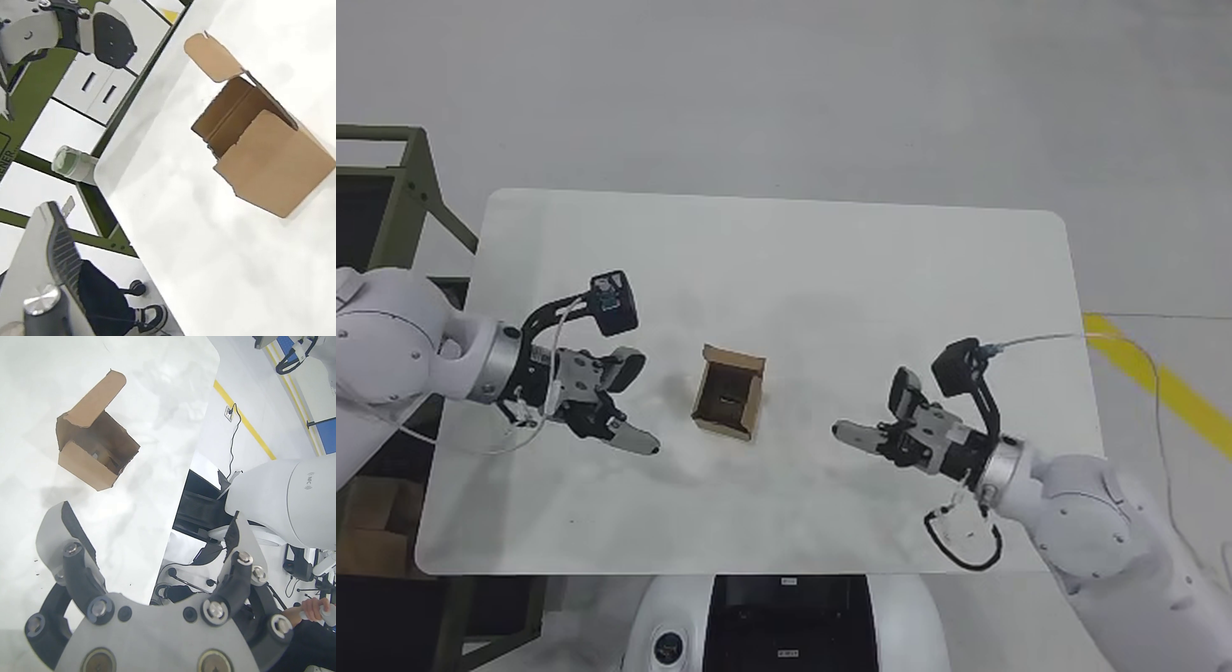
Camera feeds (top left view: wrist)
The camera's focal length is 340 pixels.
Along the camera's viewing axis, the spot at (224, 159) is 0.280 m out.
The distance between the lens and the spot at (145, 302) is 1.357 m.
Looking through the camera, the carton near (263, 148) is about 0.279 m away.
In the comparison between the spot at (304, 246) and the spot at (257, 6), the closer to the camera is the spot at (304, 246).
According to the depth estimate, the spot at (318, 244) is 0.303 m from the camera.
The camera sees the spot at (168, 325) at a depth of 1.223 m.
